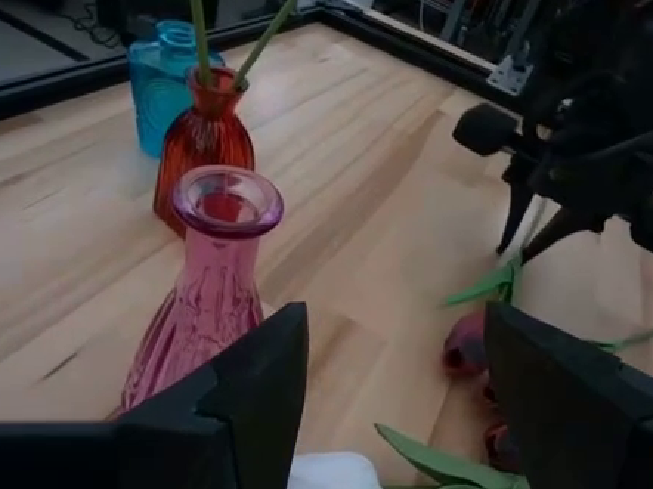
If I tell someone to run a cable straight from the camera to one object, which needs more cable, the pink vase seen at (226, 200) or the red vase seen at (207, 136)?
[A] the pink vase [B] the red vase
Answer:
[B]
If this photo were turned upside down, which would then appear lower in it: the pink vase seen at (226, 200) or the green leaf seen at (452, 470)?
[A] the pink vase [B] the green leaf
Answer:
[A]
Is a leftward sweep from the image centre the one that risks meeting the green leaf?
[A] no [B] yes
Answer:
[A]
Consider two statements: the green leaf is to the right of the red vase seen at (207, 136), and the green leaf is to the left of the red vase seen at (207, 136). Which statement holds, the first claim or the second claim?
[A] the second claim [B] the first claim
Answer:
[B]
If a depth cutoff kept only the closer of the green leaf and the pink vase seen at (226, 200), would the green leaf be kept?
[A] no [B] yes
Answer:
[A]
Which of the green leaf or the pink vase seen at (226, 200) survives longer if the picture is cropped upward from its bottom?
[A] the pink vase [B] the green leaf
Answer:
[A]
